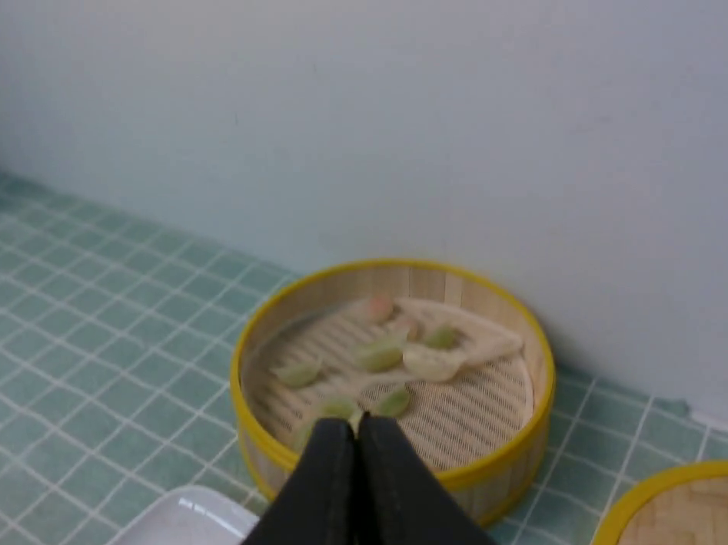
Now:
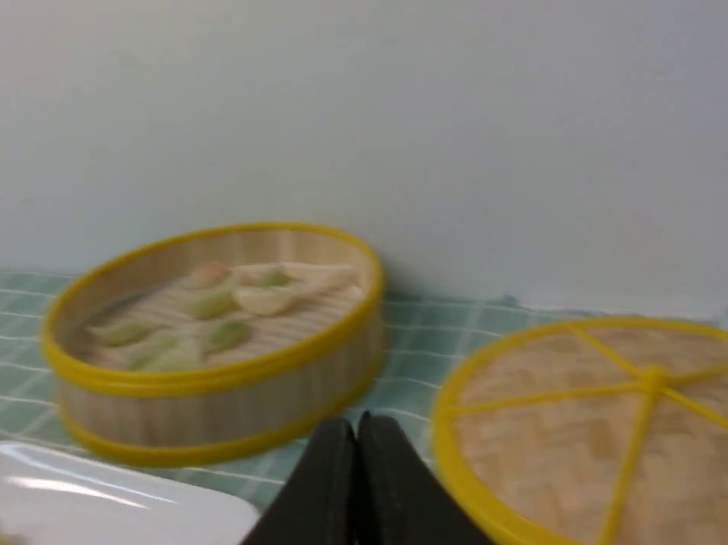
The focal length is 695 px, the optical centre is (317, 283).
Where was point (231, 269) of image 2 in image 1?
[398, 301]
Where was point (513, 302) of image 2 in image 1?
[685, 411]
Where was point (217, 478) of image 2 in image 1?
out of view
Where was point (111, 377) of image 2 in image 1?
[296, 455]
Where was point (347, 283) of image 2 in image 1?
[514, 354]
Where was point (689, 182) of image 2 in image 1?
out of view
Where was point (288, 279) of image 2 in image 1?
[455, 336]
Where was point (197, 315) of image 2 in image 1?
[367, 367]
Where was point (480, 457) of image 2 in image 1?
out of view
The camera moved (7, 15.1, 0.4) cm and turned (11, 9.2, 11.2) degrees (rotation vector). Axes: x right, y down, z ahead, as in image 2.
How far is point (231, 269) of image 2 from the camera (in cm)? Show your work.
Same point in image 1: (398, 301)
Lens distortion: small
Corrected for the turn = (398, 301) rotated by (-11, -9.2, -11.2) degrees = (302, 430)
Parallax in y = 430 - 269 = 161 px
Pixels from centre = 430 - 283 = 147 px
Depth = (focal length * move down - pixels from centre * move ahead) / parallax = (695 * 15.1 - 147 * 0.4) / 161 = (10494.5 - 58.8) / 161 = 10435.7 / 161 = 64.8 cm
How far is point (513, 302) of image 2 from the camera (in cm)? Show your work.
Same point in image 1: (685, 411)
Lens distortion: small
Corrected for the turn = (685, 411) rotated by (-11, -9.2, -11.2) degrees = (595, 477)
Parallax in y = 477 - 302 = 175 px
Pixels from centre = 477 - 283 = 194 px
Depth = (focal length * move down - pixels from centre * move ahead) / parallax = (695 * 15.1 - 194 * 0.4) / 175 = (10494.5 - 77.6) / 175 = 10416.9 / 175 = 59.5 cm
